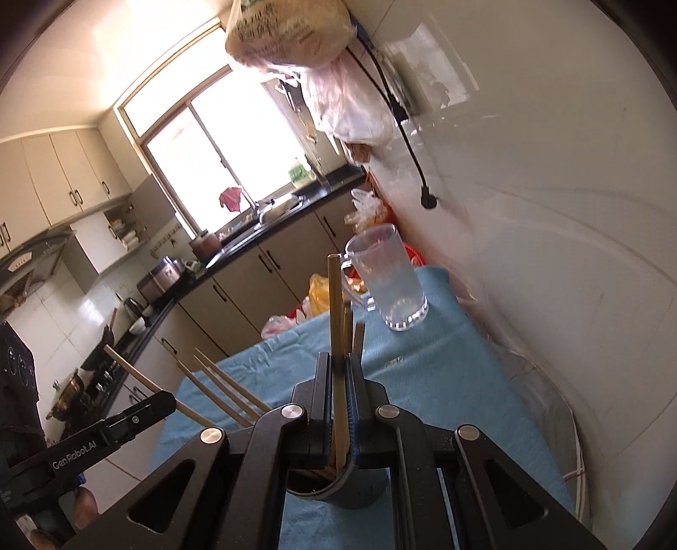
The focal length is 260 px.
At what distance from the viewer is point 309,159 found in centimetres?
163.3

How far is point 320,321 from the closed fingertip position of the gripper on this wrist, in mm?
407

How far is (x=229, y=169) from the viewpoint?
1703 millimetres

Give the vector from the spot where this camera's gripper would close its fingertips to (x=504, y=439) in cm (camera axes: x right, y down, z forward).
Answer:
(17.3, 11.2, 6.2)

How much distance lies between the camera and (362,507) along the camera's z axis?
0.678ft

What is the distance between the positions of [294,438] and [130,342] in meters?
1.676

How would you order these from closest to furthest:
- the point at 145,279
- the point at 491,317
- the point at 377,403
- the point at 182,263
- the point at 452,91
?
the point at 377,403 < the point at 452,91 < the point at 491,317 < the point at 145,279 < the point at 182,263

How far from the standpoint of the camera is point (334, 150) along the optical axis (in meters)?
1.491

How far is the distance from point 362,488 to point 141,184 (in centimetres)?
237.9

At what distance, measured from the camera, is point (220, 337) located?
169.1cm

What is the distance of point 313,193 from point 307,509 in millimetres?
1598

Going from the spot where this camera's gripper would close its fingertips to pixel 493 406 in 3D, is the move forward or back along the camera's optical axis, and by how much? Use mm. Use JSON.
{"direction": "forward", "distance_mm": 99}

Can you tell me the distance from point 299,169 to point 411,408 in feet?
5.875

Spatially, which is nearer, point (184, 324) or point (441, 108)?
point (441, 108)

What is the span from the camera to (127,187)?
60.59 inches

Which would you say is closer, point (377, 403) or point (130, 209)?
point (377, 403)

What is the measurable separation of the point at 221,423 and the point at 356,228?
99.0 cm

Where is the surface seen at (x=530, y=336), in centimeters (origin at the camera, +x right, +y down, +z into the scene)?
(34.9, 7.8, 35.8)

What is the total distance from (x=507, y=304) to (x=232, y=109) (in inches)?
81.44

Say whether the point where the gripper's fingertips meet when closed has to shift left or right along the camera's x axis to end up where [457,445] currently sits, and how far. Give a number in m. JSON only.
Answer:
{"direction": "right", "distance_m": 0.035}

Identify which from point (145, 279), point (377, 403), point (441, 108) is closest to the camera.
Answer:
point (377, 403)

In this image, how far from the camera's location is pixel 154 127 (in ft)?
4.719

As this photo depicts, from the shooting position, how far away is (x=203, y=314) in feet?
5.199

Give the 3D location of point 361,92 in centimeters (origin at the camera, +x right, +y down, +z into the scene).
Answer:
(5.8, -41.7, 41.9)

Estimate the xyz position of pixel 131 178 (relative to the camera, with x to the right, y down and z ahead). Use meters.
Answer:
(-1.686, -0.956, 1.525)

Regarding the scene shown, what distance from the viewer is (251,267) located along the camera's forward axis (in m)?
1.459

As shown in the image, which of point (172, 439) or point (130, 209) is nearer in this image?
point (172, 439)
